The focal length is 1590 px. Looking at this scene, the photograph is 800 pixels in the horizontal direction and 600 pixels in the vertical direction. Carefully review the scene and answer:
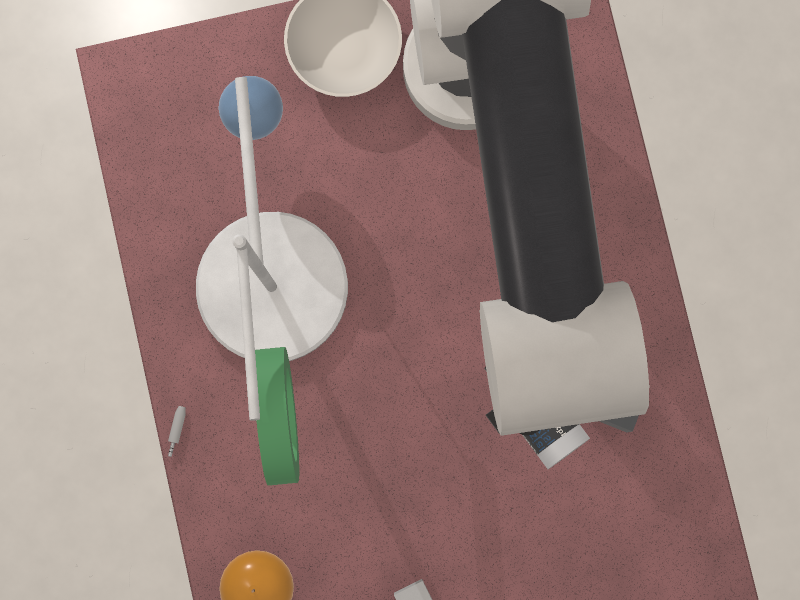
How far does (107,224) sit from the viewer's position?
2240 mm

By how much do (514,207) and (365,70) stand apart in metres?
0.532

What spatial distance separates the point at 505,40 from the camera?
41.79 inches

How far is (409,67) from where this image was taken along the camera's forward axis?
1.537 metres

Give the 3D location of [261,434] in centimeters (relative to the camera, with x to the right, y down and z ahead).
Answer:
(-10.7, 10.4, 122.8)

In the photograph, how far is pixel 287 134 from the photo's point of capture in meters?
1.566

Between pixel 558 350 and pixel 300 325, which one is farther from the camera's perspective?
pixel 300 325

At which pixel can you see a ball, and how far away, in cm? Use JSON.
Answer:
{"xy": [258, 105], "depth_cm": 146.0}

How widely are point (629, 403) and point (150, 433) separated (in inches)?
48.76

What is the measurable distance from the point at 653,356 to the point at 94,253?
97.4 centimetres

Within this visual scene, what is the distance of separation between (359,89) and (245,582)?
0.483 metres

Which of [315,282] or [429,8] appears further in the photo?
[315,282]

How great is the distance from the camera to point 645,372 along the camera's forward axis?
1.070 m

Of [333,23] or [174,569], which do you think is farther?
[174,569]

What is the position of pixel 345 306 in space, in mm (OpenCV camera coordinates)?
(-53, 6, 1544)

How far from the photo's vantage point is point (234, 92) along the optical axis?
4.801ft

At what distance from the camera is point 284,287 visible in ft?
5.040

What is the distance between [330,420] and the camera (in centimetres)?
153.7
